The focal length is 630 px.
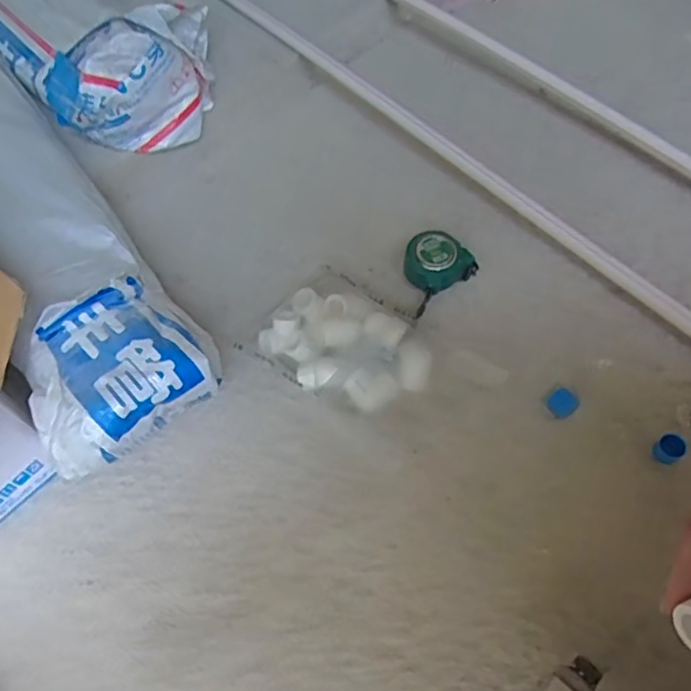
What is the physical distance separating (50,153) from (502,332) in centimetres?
55.6

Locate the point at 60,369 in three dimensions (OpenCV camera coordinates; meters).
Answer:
(-0.247, 0.021, 0.547)

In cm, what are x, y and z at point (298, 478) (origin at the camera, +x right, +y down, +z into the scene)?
(-4.5, 12.7, 60.1)

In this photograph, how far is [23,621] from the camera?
56.1cm

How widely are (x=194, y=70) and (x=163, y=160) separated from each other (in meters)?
0.120

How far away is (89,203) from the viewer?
675 mm

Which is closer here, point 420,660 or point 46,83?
point 420,660

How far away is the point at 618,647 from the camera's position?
0.501 m

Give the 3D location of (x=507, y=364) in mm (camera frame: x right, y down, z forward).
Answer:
(159, 19, 619)

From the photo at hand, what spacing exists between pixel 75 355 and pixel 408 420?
1.007 feet

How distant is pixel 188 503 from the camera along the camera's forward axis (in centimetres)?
60.1

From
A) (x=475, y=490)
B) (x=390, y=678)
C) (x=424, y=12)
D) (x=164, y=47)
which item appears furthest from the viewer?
(x=424, y=12)

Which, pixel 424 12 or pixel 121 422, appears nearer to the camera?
pixel 121 422

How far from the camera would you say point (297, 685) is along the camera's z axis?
1.681ft

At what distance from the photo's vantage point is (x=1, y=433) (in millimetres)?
547

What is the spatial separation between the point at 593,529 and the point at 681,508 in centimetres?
7.8

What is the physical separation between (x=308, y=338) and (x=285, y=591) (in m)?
0.240

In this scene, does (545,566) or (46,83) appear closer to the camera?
(545,566)

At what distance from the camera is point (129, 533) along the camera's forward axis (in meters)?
0.595

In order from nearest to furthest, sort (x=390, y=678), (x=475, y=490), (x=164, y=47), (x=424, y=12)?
1. (x=390, y=678)
2. (x=475, y=490)
3. (x=164, y=47)
4. (x=424, y=12)

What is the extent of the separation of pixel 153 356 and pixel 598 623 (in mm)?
430

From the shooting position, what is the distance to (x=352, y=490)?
588 millimetres

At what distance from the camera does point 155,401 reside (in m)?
0.539
